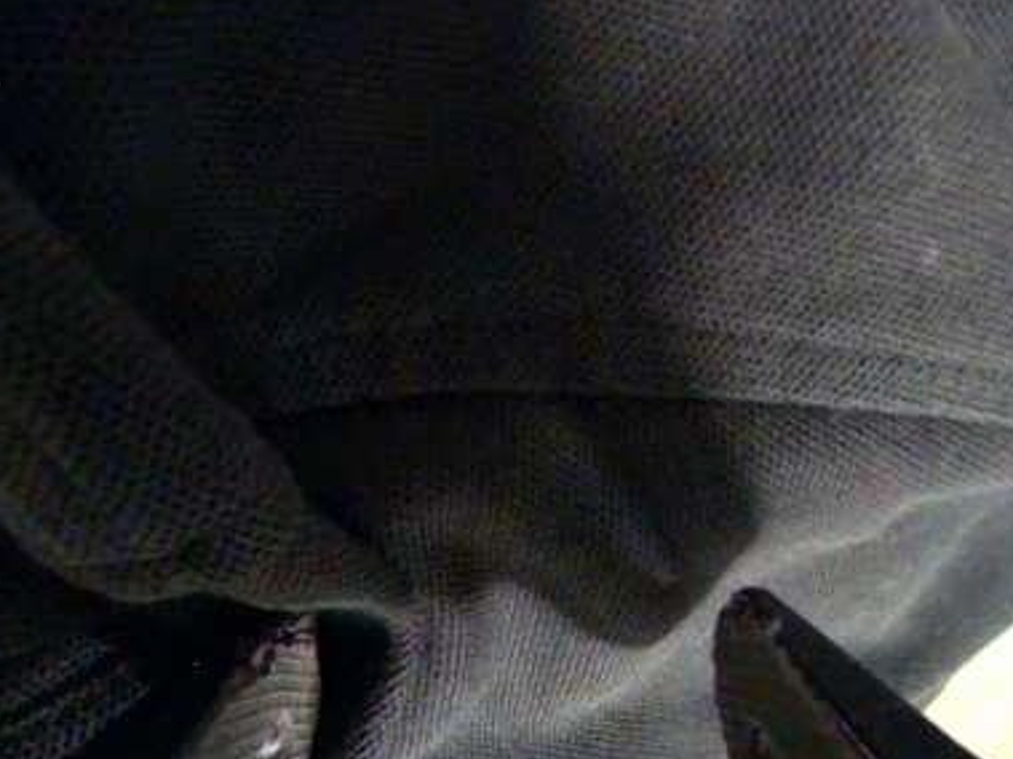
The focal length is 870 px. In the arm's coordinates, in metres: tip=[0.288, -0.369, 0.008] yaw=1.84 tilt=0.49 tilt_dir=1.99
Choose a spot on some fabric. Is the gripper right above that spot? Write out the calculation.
Fabric: at (474, 249)
Going straight down, the gripper lands at: (481, 593)
Offset right in the picture: about 0.002 m
Offset up in the picture: about 0.039 m
Picture right, in the arm's axes = (cos(yaw), sin(yaw)) = (cos(1.84), sin(1.84)) = (-0.266, 0.964)
Picture up, in the arm's axes = (-sin(yaw), cos(yaw)) = (-0.964, -0.266)
Move = offset right * picture right + offset up * picture up = 0.002 * (-0.266, 0.964) + 0.039 * (-0.964, -0.266) = (-0.038, -0.008) m
Target = tip + move = (0.288, -0.369) + (-0.038, -0.008) = (0.250, -0.377) m
Distance to move = sqrt((-0.038)^2 + (-0.008)^2) = 0.039 m
Lined up (within 0.02 m)? 0.039 >= 0.02, so no
